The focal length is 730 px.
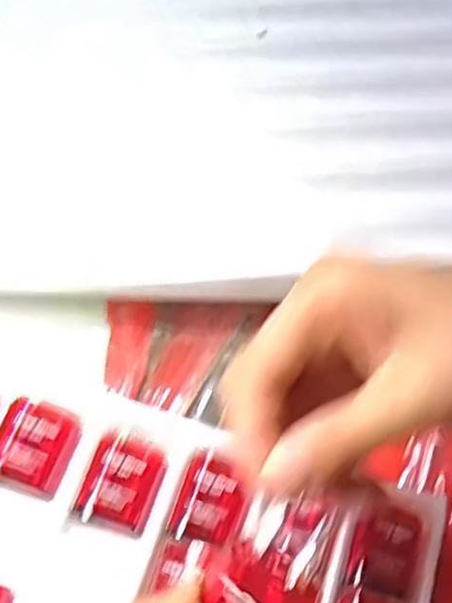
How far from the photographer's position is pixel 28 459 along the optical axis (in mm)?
332

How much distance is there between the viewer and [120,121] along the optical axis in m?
0.422

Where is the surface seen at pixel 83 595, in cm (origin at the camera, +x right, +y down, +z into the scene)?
(-6.3, 12.9, 31.6)

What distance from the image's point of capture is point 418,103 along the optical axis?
387 millimetres

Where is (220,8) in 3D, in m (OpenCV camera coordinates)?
(0.001, -0.147, 0.433)

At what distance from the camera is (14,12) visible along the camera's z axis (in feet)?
1.470

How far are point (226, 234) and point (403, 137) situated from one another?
10.0cm

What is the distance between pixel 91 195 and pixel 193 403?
0.382 feet

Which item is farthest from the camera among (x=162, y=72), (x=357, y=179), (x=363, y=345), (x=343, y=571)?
(x=162, y=72)

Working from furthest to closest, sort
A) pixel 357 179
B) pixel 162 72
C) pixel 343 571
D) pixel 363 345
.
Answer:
pixel 162 72
pixel 357 179
pixel 343 571
pixel 363 345

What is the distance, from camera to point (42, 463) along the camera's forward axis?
0.334 meters

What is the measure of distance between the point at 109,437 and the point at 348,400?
156 millimetres

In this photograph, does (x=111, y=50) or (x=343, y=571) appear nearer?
(x=343, y=571)

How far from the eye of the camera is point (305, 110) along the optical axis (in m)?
0.400

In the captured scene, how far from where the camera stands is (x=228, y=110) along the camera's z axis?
41.3 cm

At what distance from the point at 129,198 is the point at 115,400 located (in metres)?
0.110

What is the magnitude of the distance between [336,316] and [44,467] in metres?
0.173

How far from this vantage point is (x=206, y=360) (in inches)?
15.20

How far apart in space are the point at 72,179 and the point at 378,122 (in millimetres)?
156

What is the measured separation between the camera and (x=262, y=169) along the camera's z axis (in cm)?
39.8

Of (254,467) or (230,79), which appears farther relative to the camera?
(230,79)

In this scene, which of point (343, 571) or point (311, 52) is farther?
point (311, 52)

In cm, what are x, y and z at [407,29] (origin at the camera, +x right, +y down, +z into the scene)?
(9.6, -13.6, 41.0)
